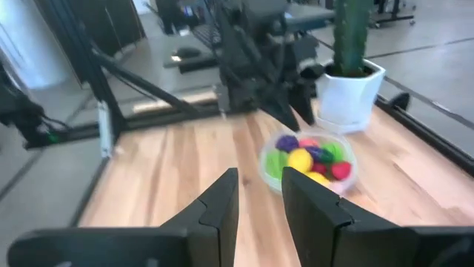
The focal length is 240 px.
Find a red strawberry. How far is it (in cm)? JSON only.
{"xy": [341, 167], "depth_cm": 40.6}
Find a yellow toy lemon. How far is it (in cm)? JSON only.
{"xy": [300, 159], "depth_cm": 42.4}
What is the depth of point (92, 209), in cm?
47.7
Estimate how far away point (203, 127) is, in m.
0.677
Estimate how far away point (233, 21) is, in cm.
34.3
